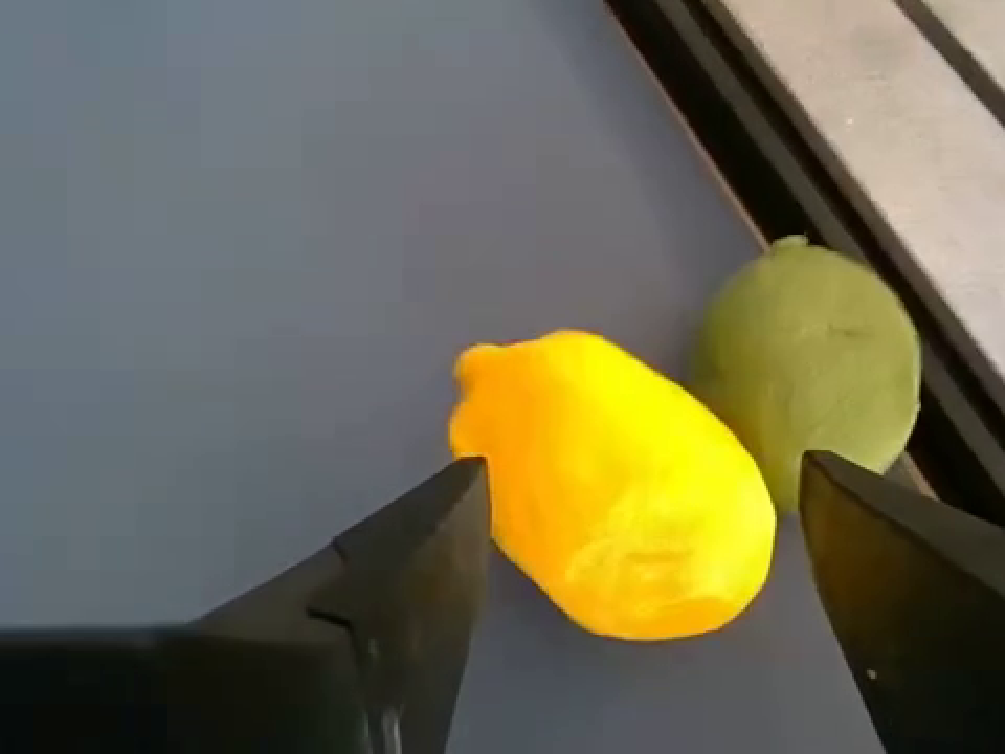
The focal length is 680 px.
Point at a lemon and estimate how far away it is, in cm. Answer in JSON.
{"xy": [616, 486], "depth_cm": 11.5}
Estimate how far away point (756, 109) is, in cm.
19.1
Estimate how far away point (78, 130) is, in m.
0.183
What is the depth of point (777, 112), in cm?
19.1
